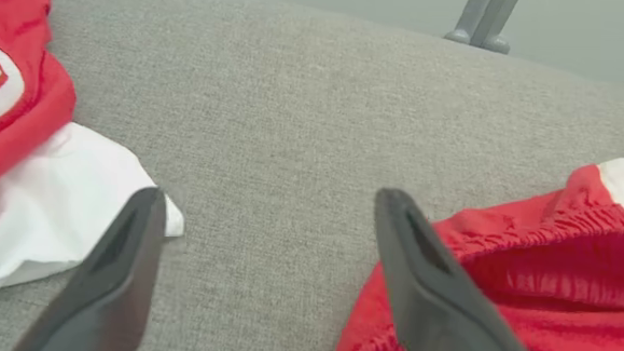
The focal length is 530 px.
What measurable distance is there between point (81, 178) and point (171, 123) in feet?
0.212

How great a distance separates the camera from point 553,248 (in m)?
0.197

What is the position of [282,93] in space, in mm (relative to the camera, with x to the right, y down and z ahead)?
(-16, -46, 296)

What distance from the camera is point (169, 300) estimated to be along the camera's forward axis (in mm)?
187

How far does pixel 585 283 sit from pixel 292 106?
0.160 meters

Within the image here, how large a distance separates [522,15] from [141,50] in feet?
2.083

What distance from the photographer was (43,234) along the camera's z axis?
17.8 cm

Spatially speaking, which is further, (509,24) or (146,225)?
(509,24)

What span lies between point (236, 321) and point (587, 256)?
12.8cm

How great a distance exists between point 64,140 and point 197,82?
93 mm

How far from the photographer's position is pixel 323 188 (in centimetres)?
24.7

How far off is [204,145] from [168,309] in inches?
3.51

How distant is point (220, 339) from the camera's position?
0.183 metres

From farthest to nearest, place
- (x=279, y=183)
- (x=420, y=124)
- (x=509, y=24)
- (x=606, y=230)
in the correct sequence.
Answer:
(x=509, y=24) > (x=420, y=124) > (x=279, y=183) > (x=606, y=230)

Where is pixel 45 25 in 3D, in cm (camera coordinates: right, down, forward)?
(-13.9, -7.9, 26.3)

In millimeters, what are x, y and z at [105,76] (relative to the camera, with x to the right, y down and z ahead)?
(-108, -53, 268)

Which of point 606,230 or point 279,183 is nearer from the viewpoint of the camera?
point 606,230

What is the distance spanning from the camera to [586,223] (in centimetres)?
18.8

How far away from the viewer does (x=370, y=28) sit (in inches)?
15.73

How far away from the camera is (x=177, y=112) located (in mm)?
260

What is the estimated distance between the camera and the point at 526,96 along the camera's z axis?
360 millimetres

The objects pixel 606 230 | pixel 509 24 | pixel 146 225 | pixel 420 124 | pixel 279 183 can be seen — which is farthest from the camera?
pixel 509 24

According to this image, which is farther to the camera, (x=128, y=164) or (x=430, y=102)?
(x=430, y=102)
